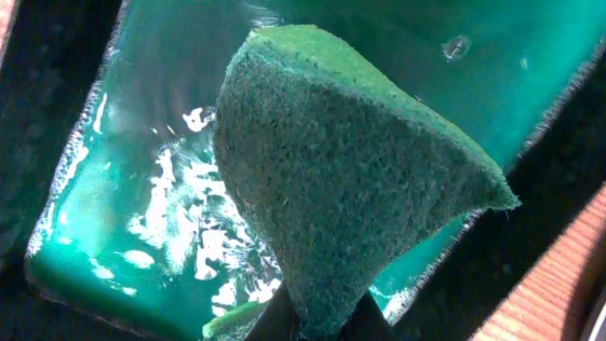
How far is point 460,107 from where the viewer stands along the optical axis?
144 mm

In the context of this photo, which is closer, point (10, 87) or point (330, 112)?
point (330, 112)

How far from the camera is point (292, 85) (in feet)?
0.217

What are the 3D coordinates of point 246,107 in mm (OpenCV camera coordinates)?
(-12, -13, 74)

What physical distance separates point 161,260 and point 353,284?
0.413 ft

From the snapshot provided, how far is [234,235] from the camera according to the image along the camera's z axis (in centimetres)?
16.5

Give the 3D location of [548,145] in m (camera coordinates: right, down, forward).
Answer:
(0.104, -0.011, 0.142)

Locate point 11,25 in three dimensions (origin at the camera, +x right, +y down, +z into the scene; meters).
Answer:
(-0.082, -0.041, 0.102)

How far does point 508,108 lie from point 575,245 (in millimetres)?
85

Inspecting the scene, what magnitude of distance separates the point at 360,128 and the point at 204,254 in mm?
128

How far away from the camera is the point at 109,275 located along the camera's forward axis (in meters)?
0.173

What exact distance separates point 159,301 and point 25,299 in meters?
0.057

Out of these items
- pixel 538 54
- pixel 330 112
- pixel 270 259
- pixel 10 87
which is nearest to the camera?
pixel 330 112

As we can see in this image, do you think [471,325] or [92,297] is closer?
[471,325]

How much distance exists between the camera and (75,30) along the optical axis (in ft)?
0.404

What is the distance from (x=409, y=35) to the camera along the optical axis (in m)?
0.135

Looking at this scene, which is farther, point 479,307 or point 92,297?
point 92,297

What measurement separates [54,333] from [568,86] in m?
0.250

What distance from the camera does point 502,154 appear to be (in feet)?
0.494

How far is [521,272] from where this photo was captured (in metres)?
0.129

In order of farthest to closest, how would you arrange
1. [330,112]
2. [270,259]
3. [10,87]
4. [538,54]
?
[270,259]
[538,54]
[10,87]
[330,112]

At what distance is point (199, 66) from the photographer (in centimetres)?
14.1

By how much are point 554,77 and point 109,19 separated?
0.178 meters
